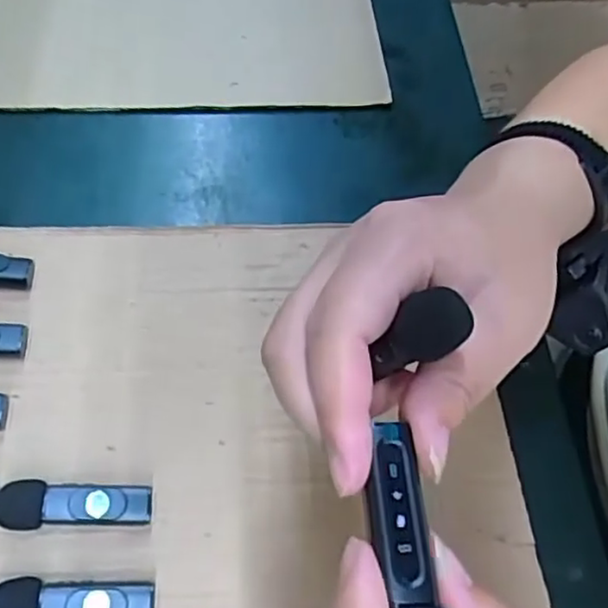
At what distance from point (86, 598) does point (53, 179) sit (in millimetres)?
235

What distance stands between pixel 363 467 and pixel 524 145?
179mm

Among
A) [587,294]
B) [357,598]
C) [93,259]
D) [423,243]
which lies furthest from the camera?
[93,259]

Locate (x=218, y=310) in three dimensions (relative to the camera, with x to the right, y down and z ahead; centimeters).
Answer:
(-4.5, 0.2, 33.5)

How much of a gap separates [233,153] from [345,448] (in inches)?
10.19

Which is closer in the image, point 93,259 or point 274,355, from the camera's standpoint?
point 274,355

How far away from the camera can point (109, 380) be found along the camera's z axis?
12.35 inches

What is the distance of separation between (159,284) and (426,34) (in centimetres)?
30.4

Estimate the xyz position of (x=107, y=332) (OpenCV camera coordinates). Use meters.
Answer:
(-0.100, 0.013, 0.322)

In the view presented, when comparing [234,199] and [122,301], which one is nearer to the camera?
[122,301]

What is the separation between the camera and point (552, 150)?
0.287 metres

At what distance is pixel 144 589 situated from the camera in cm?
27.4

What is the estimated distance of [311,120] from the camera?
1.366 ft

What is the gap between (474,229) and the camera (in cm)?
21.1

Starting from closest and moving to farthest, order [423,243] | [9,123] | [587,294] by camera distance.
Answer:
1. [423,243]
2. [587,294]
3. [9,123]

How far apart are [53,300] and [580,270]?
25.6 centimetres

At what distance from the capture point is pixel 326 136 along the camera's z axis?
415 millimetres

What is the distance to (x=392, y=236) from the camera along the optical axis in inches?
7.74

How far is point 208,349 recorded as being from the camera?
32.8 cm

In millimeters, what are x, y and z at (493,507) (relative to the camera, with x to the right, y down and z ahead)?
(83, 88, 317)

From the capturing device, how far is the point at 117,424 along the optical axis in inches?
12.05

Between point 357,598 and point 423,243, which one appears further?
point 423,243

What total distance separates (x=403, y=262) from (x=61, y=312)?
0.199 metres
